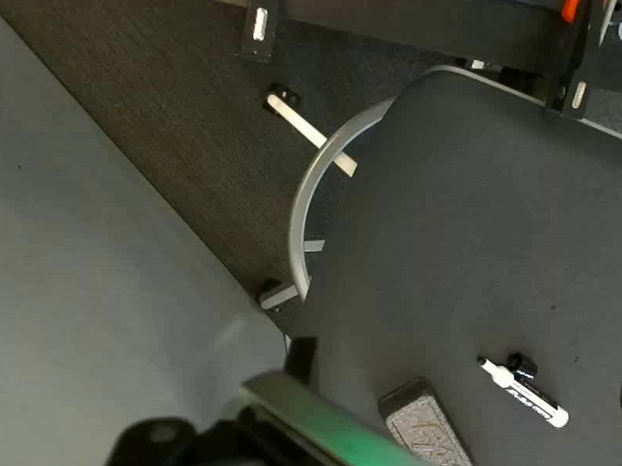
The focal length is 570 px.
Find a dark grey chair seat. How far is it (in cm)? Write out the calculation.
Location: (531, 239)
Endpoints: (474, 463), (608, 132)
Size in the image = √((608 − 474)² + (463 − 132)²) = 357 px
Physical size ≈ 33.5 cm
Distance = focal length × physical size ÷ size in the image = 570 × 33.5 ÷ 357 = 53.5 cm
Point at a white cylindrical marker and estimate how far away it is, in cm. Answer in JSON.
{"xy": [514, 383], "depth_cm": 53.7}
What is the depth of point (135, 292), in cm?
76.3
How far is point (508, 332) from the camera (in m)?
0.523
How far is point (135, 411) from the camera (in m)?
0.608
